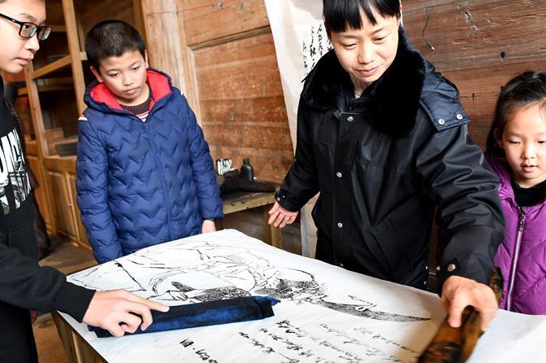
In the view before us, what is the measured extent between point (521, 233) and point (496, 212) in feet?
1.57

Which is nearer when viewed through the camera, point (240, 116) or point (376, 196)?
point (376, 196)

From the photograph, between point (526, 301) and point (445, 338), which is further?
point (526, 301)

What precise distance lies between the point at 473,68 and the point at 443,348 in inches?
48.4

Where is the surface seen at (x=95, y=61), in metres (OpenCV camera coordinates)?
(-0.67, -0.45, 1.81)

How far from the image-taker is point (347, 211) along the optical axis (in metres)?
1.31

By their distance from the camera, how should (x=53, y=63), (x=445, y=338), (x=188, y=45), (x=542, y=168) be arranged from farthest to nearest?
(x=53, y=63), (x=188, y=45), (x=542, y=168), (x=445, y=338)

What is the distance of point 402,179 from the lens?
120cm

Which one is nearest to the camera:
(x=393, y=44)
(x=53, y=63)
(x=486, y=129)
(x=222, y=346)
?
(x=222, y=346)

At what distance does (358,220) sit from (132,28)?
1157 millimetres

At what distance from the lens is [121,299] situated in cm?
98

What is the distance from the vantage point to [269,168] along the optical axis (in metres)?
2.74

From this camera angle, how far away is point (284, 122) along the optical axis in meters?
2.58

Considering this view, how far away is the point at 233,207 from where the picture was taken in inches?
92.5

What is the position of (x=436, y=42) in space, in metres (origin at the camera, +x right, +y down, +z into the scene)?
(0.58, -0.50, 1.80)

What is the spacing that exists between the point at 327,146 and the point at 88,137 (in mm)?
983

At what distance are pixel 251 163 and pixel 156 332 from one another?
6.39 ft

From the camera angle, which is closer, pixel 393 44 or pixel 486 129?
pixel 393 44

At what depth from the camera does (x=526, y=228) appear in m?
1.43

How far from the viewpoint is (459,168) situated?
3.55ft

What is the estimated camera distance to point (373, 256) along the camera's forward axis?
128 centimetres

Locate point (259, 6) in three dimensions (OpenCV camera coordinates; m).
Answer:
(-0.07, -0.89, 2.52)

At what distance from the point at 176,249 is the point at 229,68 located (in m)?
1.65
